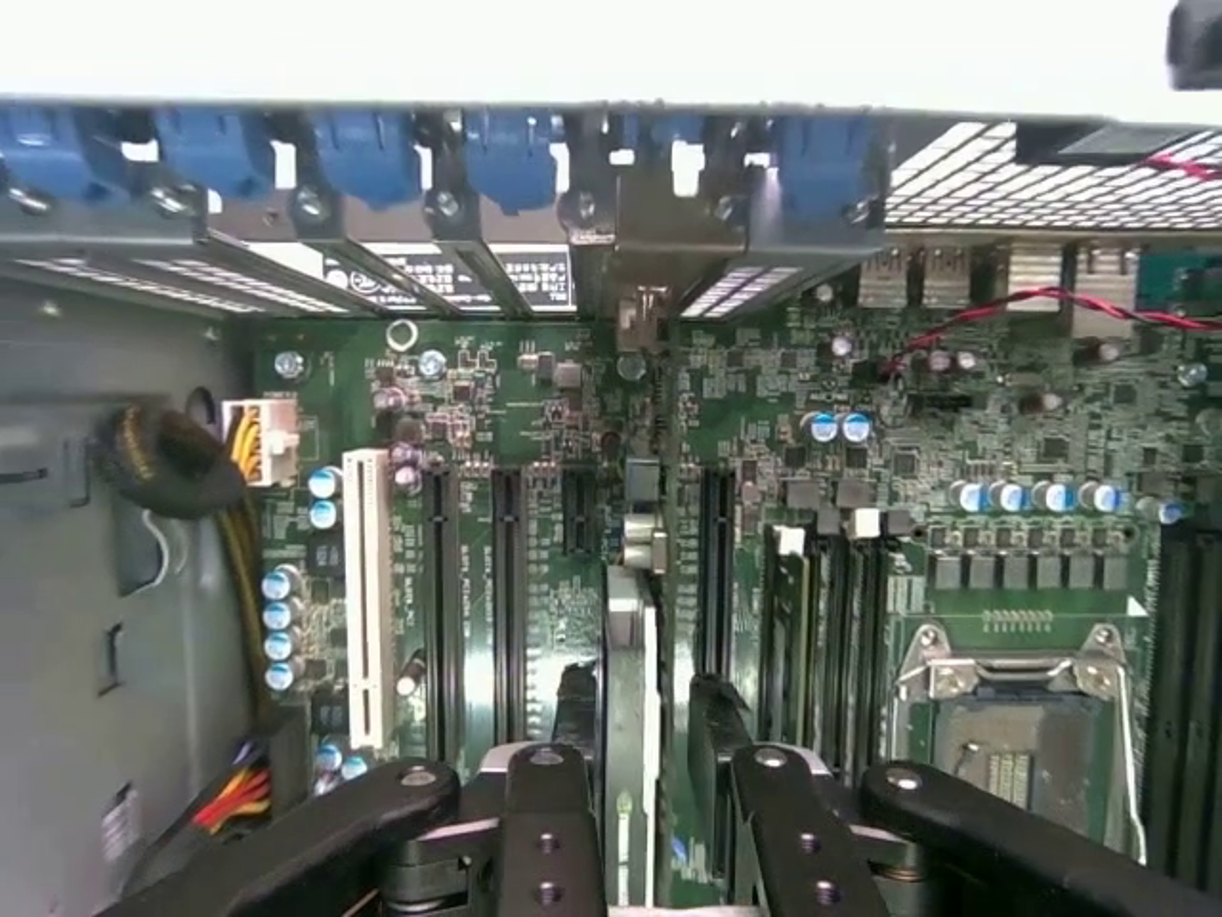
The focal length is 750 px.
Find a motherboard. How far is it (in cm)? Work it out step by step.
Position in the image: (909, 558)
Opposite edges: (268, 636), (1159, 539)
Apparent size = sqrt((1159 - 268)^2 + (636 - 539)^2) = 896 px
Actual size: about 27.2 cm
Depth = focal length * actual size / apparent size = 750 * 27.2 / 896 = 22.8 cm
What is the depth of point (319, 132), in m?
0.097
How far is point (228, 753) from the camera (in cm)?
21.6
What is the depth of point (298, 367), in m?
0.219
